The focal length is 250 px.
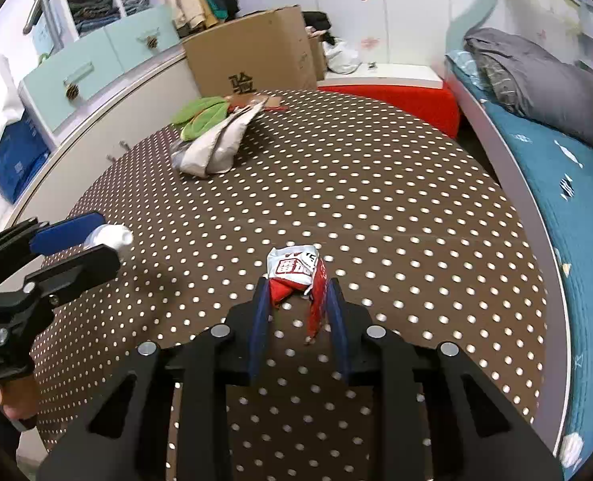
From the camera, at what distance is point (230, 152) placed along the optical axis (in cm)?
20.0

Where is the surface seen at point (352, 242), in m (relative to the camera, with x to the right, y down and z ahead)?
(0.034, 0.002, 0.147)

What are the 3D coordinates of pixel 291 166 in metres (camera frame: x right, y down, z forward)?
(-0.004, -0.062, 0.201)

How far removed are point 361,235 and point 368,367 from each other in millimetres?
94

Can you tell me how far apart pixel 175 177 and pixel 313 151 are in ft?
0.489

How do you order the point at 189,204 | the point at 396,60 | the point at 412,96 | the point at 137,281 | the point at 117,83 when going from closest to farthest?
the point at 137,281
the point at 189,204
the point at 117,83
the point at 412,96
the point at 396,60

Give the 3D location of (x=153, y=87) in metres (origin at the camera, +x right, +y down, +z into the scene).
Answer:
(-0.540, -0.563, 0.672)

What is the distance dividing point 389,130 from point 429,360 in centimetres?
20.7

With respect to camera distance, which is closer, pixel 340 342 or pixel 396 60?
pixel 340 342

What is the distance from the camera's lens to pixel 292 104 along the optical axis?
27.4cm

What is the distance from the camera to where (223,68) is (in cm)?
78.6

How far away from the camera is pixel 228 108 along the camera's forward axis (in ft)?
0.868

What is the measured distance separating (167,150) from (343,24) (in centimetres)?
144.2

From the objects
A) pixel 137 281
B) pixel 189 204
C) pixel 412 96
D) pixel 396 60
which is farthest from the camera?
pixel 396 60

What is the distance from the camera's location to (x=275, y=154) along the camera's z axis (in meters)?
0.216

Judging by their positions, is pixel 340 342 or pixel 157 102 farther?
pixel 157 102

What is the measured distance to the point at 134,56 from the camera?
0.595m

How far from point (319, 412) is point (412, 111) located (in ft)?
4.547

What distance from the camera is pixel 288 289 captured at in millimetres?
130

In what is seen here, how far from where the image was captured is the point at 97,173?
550 millimetres

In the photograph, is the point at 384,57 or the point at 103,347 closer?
the point at 103,347

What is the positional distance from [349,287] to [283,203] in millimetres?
80

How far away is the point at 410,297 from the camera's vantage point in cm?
12.0
